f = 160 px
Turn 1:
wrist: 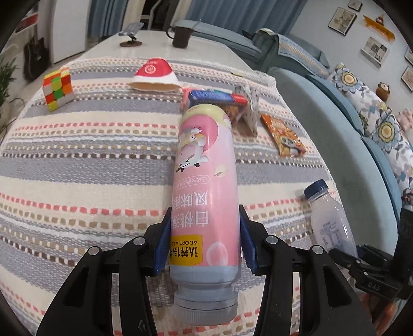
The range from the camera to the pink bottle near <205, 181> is 9.5 cm.
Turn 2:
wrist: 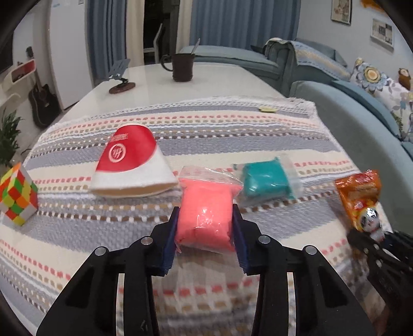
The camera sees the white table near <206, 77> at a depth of 49.2 cm.
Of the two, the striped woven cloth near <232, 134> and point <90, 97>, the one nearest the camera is the striped woven cloth near <232, 134>.
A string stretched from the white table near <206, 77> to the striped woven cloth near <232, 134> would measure 37.8 cm.
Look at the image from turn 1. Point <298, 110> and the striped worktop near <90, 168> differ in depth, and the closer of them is the striped worktop near <90, 168>.
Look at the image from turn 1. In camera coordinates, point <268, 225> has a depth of 17.7 cm.
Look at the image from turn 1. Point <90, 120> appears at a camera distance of 17.9 cm.
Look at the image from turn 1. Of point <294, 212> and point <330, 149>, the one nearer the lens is point <294, 212>.
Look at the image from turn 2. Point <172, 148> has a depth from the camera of 20.6 cm.
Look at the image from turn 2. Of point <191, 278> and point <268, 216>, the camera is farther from point <268, 216>.
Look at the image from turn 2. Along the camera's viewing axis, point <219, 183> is 14.3 cm out.
